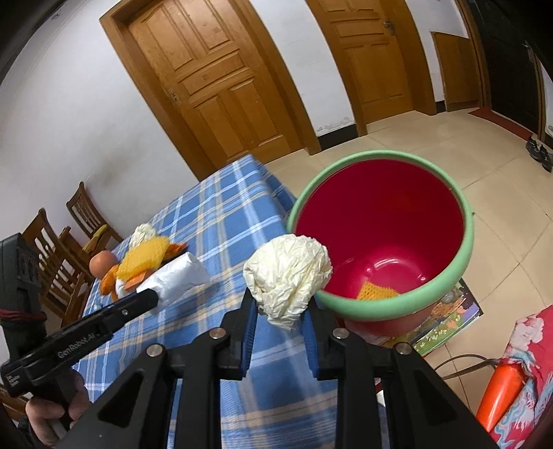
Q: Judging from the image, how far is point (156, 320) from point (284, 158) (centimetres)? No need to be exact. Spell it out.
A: one hundred seventy-two centimetres
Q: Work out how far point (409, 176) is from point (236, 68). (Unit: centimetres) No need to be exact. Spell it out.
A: one hundred sixty-two centimetres
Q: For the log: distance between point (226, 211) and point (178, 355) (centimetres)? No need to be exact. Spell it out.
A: twenty-seven centimetres
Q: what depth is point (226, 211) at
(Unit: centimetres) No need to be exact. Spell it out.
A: thirty-two centimetres
